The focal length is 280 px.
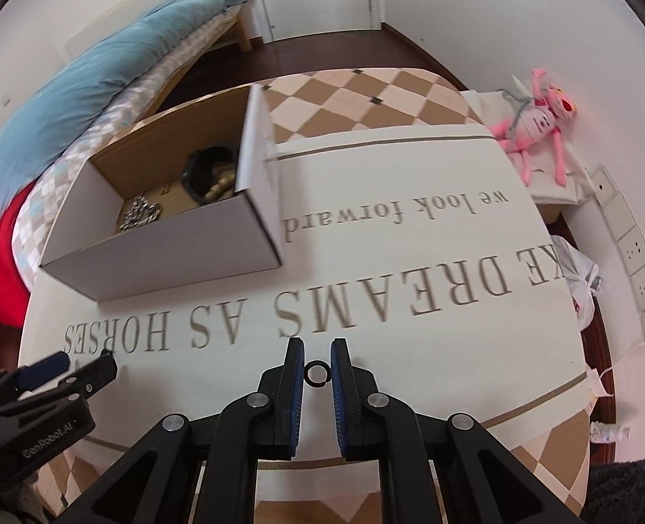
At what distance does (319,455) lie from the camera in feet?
0.397

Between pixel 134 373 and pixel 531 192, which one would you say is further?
pixel 531 192

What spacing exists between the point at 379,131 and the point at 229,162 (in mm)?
139

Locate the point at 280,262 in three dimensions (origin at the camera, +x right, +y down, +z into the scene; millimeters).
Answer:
(-26, 0, 172)

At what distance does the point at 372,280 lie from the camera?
0.544 feet

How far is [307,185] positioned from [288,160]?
0.122 feet

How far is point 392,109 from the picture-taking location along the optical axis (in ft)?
0.822

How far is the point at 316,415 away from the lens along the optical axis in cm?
13.2

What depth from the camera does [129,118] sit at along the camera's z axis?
0.445m

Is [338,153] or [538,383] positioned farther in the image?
[338,153]

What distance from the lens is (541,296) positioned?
14.5 centimetres

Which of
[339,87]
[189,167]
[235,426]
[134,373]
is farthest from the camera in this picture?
[339,87]

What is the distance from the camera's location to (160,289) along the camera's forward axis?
179 millimetres

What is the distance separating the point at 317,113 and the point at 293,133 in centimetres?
4.1

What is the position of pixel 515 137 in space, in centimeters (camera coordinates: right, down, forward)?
(50.6, -33.3, 53.6)

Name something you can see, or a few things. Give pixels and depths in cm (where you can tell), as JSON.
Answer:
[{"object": "pink plush toy", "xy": [538, 120]}, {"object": "box", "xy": [163, 270], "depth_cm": 15.7}]

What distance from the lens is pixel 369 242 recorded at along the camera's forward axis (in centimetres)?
17.9

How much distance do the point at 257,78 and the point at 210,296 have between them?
1587 mm
